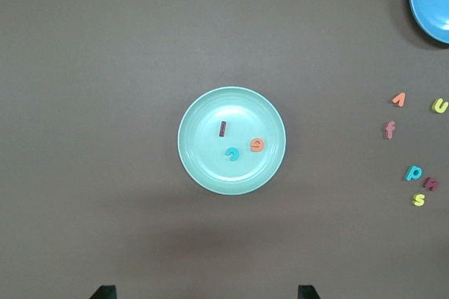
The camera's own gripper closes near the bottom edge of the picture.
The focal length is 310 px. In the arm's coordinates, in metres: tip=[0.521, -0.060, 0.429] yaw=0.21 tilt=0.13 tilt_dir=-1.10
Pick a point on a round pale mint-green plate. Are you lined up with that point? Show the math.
Round pale mint-green plate: at (250, 117)
Going straight down, the gripper lands at: (214, 161)
Offset right in the picture ~ 0.069 m
Offset up in the picture ~ 0.081 m
Picture right, in the arm's axes = (cos(yaw), sin(yaw)) = (cos(0.21), sin(0.21)) = (0.978, 0.208)
Picture up, in the arm's axes = (-sin(yaw), cos(yaw)) = (-0.208, 0.978)
Move = offset right * picture right + offset up * picture up = 0.069 * (0.978, 0.208) + 0.081 * (-0.208, 0.978) = (0.051, 0.094) m
Target = tip + move = (0.521, -0.060) + (0.051, 0.094) = (0.572, 0.034) m
Length of the move = sqrt(0.051**2 + 0.094**2) = 0.107 m
Lined up (within 0.02 m)? 0.107 >= 0.02, so no
